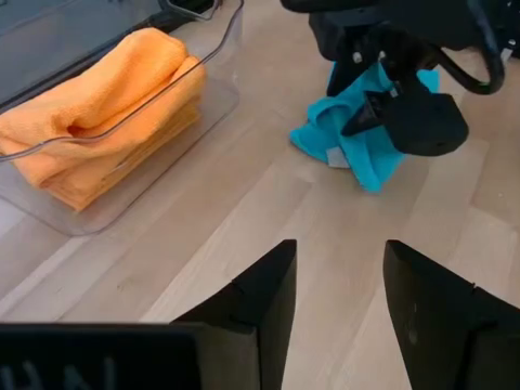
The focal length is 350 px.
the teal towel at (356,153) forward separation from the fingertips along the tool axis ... 0.231 m
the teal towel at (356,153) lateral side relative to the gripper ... Right
